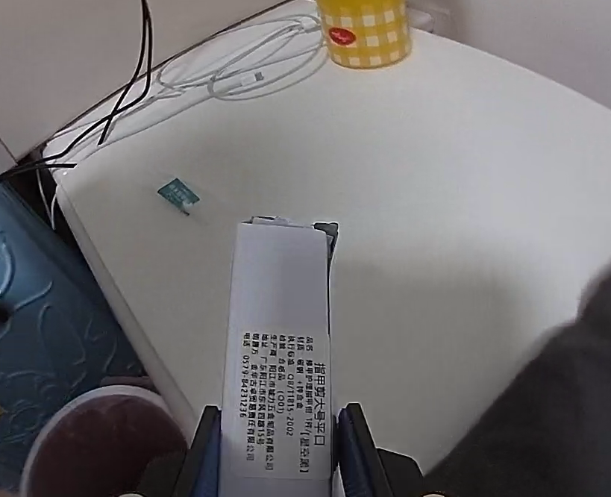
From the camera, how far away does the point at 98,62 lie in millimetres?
460

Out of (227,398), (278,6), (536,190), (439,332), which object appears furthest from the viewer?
(278,6)

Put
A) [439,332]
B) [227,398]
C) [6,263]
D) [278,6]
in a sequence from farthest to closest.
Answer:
[278,6]
[6,263]
[439,332]
[227,398]

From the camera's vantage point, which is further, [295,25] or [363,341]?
[295,25]

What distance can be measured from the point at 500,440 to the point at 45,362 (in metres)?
0.54

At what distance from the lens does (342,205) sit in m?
0.29

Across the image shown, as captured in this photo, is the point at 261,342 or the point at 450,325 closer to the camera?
the point at 261,342

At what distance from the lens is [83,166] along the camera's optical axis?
1.347 feet

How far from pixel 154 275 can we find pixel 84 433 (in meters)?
0.36

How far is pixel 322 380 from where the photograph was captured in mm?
115

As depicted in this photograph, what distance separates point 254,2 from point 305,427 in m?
0.57

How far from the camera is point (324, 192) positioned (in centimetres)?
30.4

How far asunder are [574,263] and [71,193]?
1.321ft

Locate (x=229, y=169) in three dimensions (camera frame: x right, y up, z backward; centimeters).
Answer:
(-5.7, 6.0, -34.4)

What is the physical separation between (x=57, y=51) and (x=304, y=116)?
292 mm

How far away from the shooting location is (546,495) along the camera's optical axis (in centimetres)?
13.2

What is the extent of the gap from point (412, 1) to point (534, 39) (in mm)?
172

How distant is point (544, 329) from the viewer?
0.21 m

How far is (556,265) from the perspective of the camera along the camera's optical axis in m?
0.23

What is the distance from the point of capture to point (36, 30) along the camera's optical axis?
38.9 centimetres

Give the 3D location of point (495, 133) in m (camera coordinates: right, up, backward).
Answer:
(0.139, 0.087, -0.312)

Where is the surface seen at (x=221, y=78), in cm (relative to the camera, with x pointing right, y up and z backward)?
(-8.4, 17.7, -44.9)

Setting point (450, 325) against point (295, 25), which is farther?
point (295, 25)
